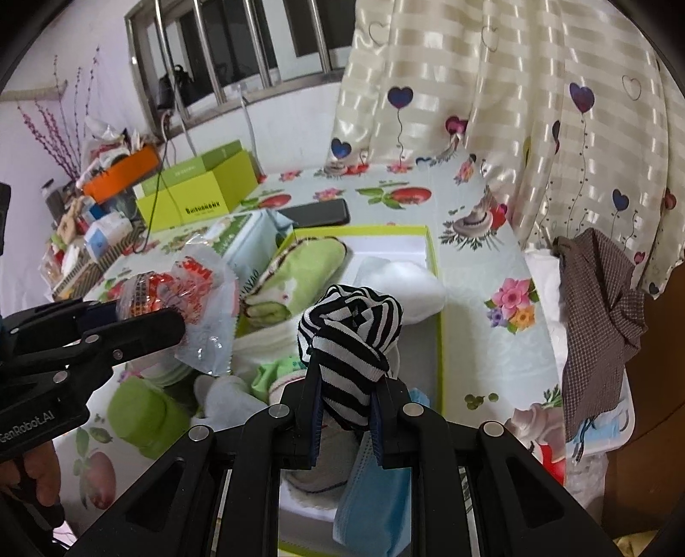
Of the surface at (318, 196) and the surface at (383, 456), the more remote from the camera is the surface at (318, 196).
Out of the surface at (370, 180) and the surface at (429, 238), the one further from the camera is the surface at (370, 180).
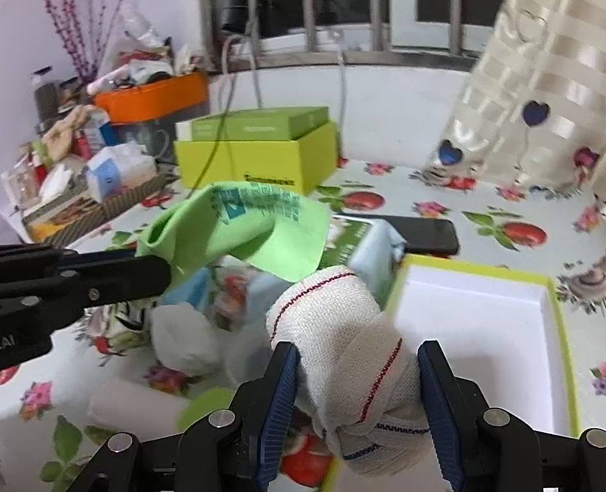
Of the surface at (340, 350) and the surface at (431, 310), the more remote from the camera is the surface at (431, 310).
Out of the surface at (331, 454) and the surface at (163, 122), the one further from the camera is the surface at (163, 122).
